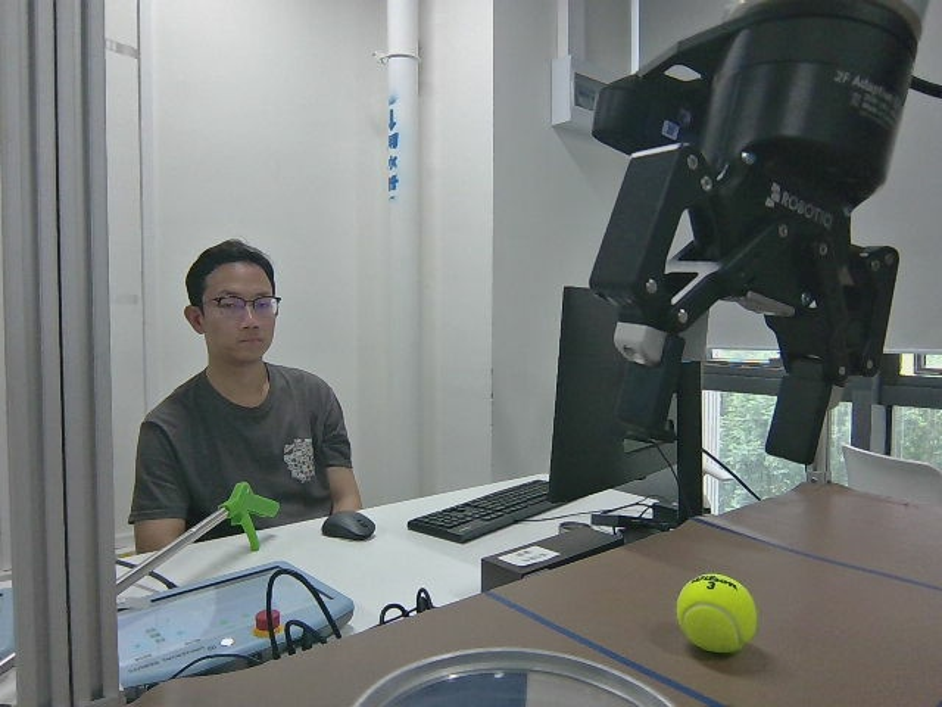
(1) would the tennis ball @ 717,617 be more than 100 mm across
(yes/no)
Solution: no
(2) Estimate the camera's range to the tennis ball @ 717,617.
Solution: 596 mm
